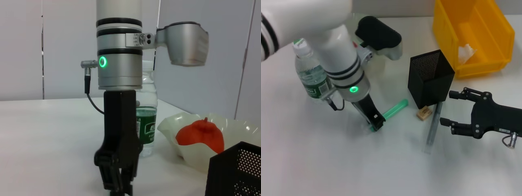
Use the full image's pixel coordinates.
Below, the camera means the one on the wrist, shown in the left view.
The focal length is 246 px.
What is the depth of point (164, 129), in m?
0.484
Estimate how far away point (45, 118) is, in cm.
63.3
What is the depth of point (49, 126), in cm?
58.1
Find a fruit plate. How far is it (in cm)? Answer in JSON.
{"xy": [228, 122], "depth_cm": 54.8}
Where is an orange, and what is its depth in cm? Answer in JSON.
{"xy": [202, 134], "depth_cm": 45.4}
